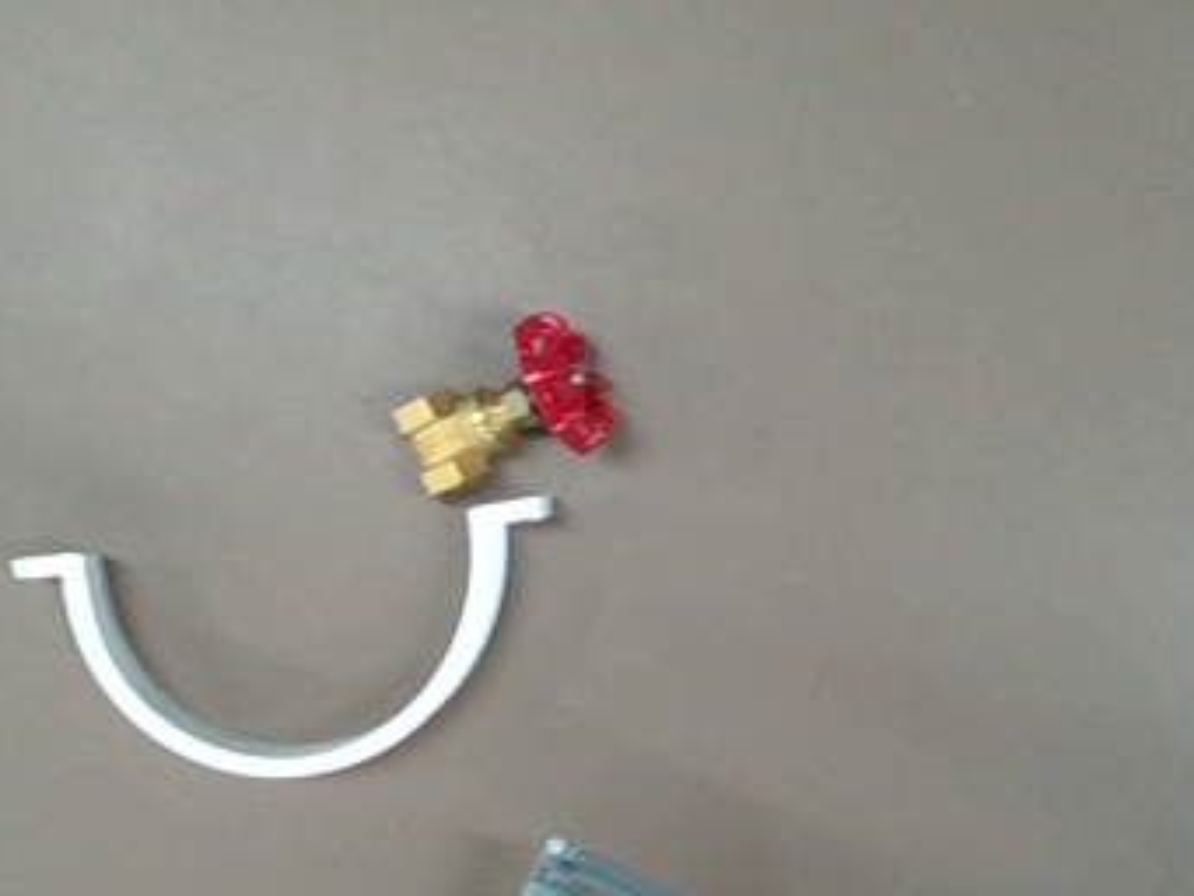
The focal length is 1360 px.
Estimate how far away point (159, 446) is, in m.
0.514
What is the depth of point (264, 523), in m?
0.513
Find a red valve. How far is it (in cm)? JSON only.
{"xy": [568, 393], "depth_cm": 45.6}
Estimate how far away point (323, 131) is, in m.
0.500
